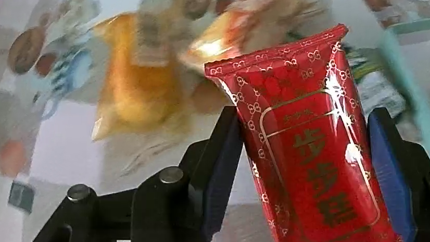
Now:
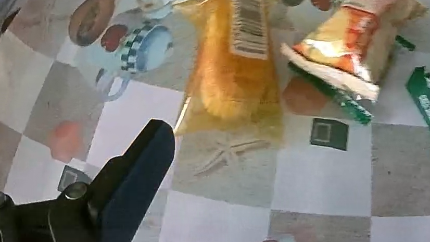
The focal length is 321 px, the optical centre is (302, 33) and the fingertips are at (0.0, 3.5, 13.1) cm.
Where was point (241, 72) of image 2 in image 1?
[144, 79]
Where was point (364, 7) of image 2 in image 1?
[246, 7]
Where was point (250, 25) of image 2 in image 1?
[149, 37]
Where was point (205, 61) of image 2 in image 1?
[115, 74]
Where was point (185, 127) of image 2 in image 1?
[103, 134]
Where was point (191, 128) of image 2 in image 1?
[108, 134]
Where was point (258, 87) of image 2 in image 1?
[160, 91]
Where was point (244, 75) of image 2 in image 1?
[147, 81]
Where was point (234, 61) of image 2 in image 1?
[137, 70]
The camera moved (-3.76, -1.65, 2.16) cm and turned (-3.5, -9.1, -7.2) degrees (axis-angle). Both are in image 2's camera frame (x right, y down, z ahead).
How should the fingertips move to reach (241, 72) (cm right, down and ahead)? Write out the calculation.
Match in image 1: (144, 79)
Lens distortion: too large to triangulate
Depth by eye ≈ 17.6 cm
Right of the camera = (x - centre x) · depth / focal length = (241 - 302) · 17.6 / 321 = -3.3 cm
Down from the camera = (y - centre y) · depth / focal length = (72 - 33) · 17.6 / 321 = 2.1 cm
Offset = (right, down, depth) - fingertips = (-3.3, 2.1, 17.6) - (0.0, 3.5, 13.1) = (-3.3, -1.4, 4.5) cm
Is that point where the fingertips would close? no
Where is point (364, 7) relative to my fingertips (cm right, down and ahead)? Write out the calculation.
Match in image 1: (246, 7)
Lens distortion: small
With the camera's turn undone = (246, 7) rotated by (3.5, 9.1, 7.2) degrees = (302, -16)
Shift in x = 302 - 364 = -62 px
Pixels from centre = 302 - 302 = 0 px
Depth = (focal length · move right - pixels from centre · move ahead) / shift = (321 · (-3.76) - 0 · 2.16) / (-62) = (-1206.96 - 0) / (-62) = -1206.96 / (-62) = 19.5 cm
Right of the camera = (x - centre x) · depth / focal length = (364 - 302) · 19.5 / 321 = 3.8 cm
Down from the camera = (y - centre y) · depth / focal length = (7 - 33) · 19.5 / 321 = -1.6 cm
Offset = (right, down, depth) - fingertips = (3.8, -1.6, 19.5) - (0.0, 3.5, 13.1) = (3.8, -5.1, 6.4) cm
Is that point where the fingertips would close? no
